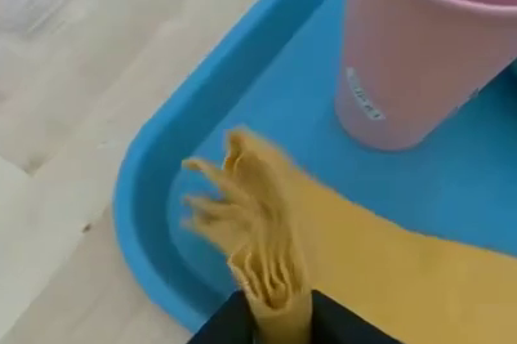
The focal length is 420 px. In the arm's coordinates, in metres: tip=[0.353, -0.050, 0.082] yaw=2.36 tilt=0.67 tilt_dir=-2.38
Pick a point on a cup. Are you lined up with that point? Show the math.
Cup: pixel (429, 45)
Where the gripper would land if lowered vertically: (272, 303)
Offset right in the picture ≈ 0.055 m
Offset up in the picture ≈ 0.086 m
Picture right, in the arm's axes = (cos(yaw), sin(yaw)) = (cos(2.36), sin(2.36)) = (-0.710, 0.704)
Picture up, in the arm's axes = (-sin(yaw), cos(yaw)) = (-0.704, -0.710)
Move = offset right × picture right + offset up × picture up = 0.055 × (-0.710, 0.704) + 0.086 × (-0.704, -0.710) = (-0.100, -0.022) m
Goal = tip + move = (0.353, -0.050) + (-0.100, -0.022) = (0.253, -0.072) m
Distance to move = √((-0.100)² + (-0.022)²) = 0.102 m
Lined up (within 0.02 m)? 0.102 ≥ 0.02, so no
